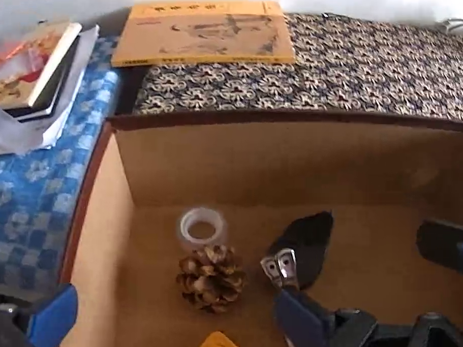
How about the pinecone @ (x=210, y=280), does it exceed 80 mm across? -> nope
Depth-wise, the box @ (x=385, y=172) or the patterned cloth @ (x=351, y=64): which comes first? Answer in a sentence. -> In the depth comparison of the box @ (x=385, y=172) and the patterned cloth @ (x=351, y=64), the closer one is the box.
Please tell me the depth of the pinecone @ (x=210, y=280) as seen from the camera. I need it in millimetres. Roughly is fine. Answer in a sentence. -> From the viewpoint of this photo, the pinecone @ (x=210, y=280) is 261 mm away.
